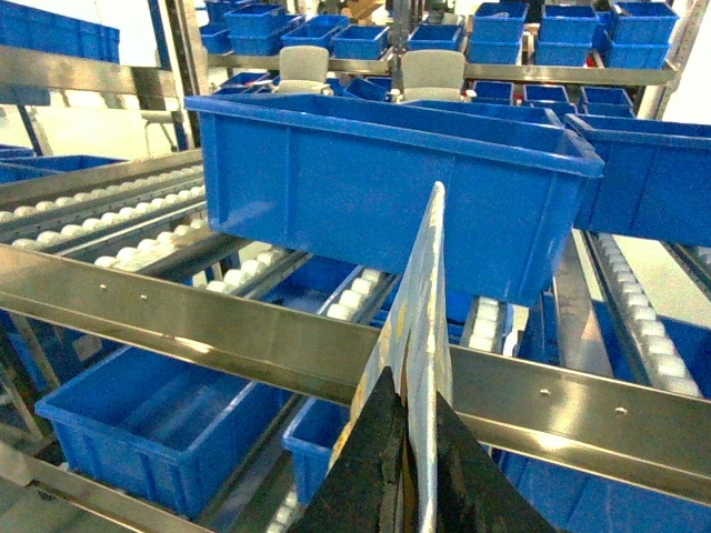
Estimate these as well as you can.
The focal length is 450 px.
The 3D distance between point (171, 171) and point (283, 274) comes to 23.1 inches.
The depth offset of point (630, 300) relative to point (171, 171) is -19.1 inches.
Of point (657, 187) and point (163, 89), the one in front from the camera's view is point (657, 187).
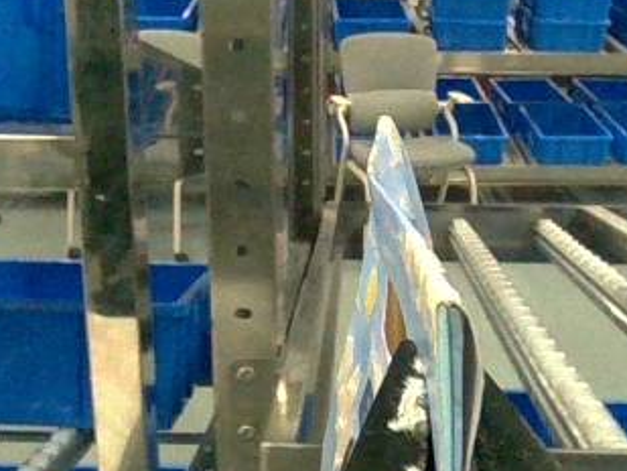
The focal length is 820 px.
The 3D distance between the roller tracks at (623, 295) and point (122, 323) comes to 24.9 inches.
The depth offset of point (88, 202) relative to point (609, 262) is -26.6 inches.
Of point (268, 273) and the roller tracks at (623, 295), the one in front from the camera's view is point (268, 273).
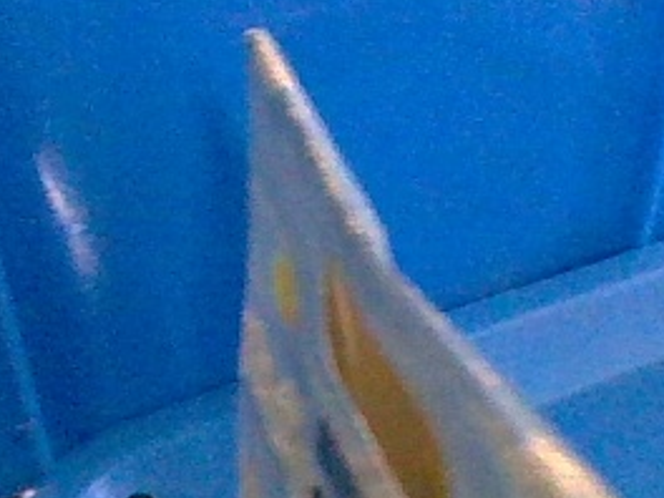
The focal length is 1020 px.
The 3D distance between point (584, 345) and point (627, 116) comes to 2.8 inches.
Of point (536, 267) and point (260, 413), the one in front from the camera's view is point (260, 413).
